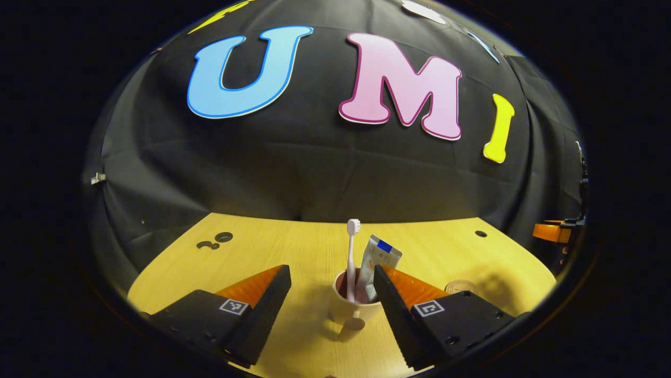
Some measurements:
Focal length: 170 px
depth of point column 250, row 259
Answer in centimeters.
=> 28.9 cm
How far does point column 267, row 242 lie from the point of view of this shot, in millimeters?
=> 360 mm
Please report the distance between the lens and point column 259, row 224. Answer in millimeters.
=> 437 mm
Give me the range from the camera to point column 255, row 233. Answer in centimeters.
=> 38.9 cm
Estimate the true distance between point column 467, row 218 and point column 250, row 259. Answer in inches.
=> 30.5 in
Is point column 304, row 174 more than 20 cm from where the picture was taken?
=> yep
